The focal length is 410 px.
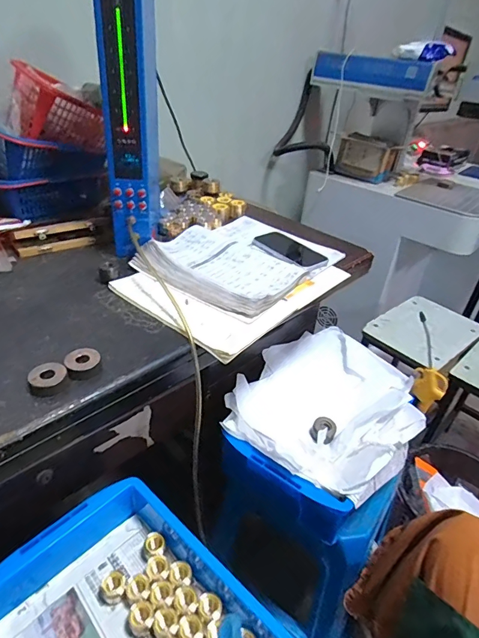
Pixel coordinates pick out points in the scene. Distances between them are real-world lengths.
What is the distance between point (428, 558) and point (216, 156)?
1133mm

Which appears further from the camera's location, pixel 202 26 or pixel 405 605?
pixel 202 26

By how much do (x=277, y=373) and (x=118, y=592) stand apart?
42.8 centimetres

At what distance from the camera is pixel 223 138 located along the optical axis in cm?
124.6

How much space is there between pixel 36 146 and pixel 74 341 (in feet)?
1.43

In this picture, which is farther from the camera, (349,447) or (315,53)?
(315,53)

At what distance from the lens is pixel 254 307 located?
1.969 ft

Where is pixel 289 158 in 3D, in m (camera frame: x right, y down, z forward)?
(0.178, -0.569, 1.436)

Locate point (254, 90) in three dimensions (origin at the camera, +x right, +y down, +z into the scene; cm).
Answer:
(4.8, -71.9, 127.6)

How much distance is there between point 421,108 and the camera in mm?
1323

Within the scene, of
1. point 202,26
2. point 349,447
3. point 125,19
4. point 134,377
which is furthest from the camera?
point 202,26

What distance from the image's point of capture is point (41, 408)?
433 mm

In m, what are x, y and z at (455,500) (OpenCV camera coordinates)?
(0.512, 0.429, 0.958)

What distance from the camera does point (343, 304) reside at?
62.46 inches

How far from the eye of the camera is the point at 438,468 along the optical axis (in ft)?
3.56

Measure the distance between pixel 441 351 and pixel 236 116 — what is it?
930mm

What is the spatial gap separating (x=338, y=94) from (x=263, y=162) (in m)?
0.32

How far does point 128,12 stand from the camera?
54.0cm

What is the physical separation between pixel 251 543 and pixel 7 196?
0.87 m

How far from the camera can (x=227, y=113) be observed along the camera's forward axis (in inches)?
48.32

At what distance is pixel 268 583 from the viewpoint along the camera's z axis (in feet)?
2.76

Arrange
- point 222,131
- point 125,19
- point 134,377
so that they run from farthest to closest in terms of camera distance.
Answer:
1. point 222,131
2. point 125,19
3. point 134,377

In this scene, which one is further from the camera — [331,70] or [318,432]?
[331,70]
